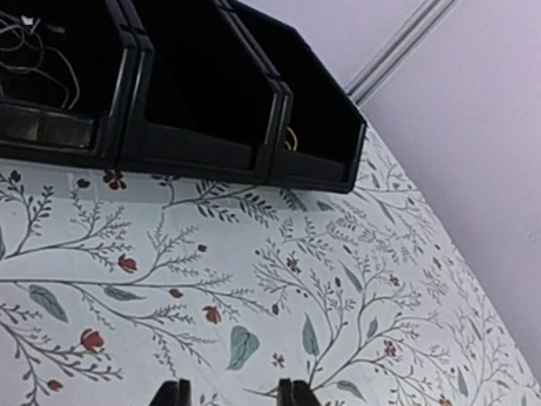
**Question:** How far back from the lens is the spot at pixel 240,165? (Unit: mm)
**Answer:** Looking through the camera, the spot at pixel 240,165 is about 316 millimeters away.

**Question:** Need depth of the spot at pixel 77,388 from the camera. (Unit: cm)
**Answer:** The distance between the lens and the spot at pixel 77,388 is 17.9 centimeters.

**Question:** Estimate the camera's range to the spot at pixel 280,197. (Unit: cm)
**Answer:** The z-distance from the camera to the spot at pixel 280,197 is 39.2 centimeters.

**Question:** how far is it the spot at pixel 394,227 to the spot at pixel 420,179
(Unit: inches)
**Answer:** The direct distance between the spot at pixel 394,227 and the spot at pixel 420,179 works out to 9.2 inches.

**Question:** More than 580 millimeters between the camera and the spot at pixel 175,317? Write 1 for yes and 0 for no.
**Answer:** 0

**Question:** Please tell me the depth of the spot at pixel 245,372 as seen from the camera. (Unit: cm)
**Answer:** The spot at pixel 245,372 lies at roughly 24.8 centimeters from the camera.

